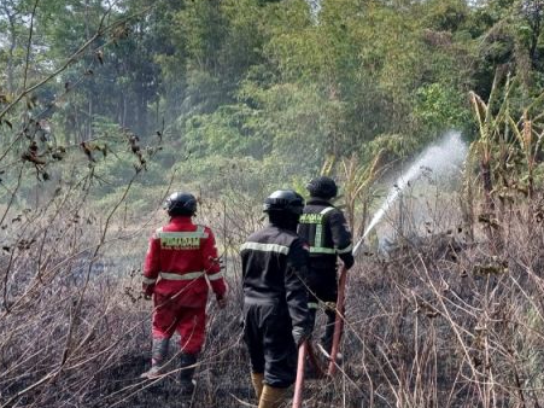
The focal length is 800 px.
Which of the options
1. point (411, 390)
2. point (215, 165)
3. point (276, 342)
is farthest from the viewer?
point (215, 165)

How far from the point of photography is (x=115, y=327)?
19.1 ft

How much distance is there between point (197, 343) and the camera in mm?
5555

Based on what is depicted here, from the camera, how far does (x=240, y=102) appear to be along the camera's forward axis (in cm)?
2709

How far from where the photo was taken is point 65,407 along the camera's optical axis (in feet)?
15.4

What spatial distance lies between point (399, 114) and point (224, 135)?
8.36 m

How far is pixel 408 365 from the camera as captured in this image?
4.82 metres

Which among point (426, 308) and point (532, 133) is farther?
point (532, 133)

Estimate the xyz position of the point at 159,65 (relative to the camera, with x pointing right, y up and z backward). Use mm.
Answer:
(-4565, 5644, -32986)

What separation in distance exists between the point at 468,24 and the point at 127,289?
73.7 ft

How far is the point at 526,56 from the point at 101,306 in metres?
20.3

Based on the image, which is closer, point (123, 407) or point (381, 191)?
point (123, 407)

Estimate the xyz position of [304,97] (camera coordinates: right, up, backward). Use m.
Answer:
(0.82, 2.66, -19.92)

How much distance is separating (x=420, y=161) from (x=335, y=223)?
1262 cm

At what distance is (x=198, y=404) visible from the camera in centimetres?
506

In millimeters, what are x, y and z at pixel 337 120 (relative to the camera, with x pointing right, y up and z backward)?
(1572, 2018, -19166)

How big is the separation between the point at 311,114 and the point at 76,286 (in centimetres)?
1453

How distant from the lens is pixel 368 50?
1861cm

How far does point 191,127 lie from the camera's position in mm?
29487

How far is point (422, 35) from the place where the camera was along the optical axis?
1999 cm

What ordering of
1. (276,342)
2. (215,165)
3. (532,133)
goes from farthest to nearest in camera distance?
(215,165), (532,133), (276,342)

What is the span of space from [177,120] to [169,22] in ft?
13.7
